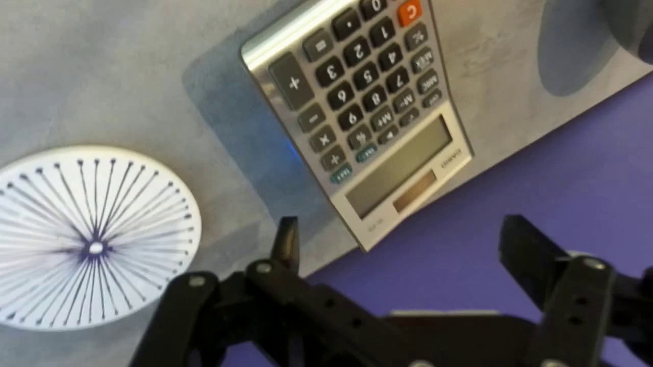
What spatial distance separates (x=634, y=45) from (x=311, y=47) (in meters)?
0.329

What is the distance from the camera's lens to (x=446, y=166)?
0.919 ft

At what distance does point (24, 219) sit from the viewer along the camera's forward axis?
0.168 meters

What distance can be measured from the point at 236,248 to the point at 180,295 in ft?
0.492

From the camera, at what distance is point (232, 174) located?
0.219m

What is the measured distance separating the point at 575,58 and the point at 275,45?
353mm

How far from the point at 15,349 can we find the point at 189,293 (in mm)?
175

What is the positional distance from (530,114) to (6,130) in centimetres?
41.3

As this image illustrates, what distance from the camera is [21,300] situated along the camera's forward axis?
0.184 metres

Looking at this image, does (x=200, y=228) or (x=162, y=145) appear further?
(x=200, y=228)

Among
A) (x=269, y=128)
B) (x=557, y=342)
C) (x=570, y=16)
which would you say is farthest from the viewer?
(x=570, y=16)

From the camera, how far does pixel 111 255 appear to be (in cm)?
19.9

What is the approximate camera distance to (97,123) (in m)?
0.167

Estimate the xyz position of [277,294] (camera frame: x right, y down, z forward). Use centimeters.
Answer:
(-1.4, 2.9, 10.0)

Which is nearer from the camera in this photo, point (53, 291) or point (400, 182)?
point (53, 291)

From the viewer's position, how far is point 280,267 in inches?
4.53

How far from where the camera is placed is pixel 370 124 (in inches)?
8.79

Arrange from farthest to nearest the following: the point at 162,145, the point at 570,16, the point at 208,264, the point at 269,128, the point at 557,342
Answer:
the point at 570,16 > the point at 208,264 > the point at 269,128 > the point at 162,145 > the point at 557,342

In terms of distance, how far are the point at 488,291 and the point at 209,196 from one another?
9.94 inches

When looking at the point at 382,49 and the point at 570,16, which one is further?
the point at 570,16

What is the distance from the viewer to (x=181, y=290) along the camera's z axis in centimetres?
10.3

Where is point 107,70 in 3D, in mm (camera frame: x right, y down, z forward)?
(-94, -49, 159)

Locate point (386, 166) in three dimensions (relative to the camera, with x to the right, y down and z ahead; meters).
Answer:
(0.038, -0.012, 0.246)
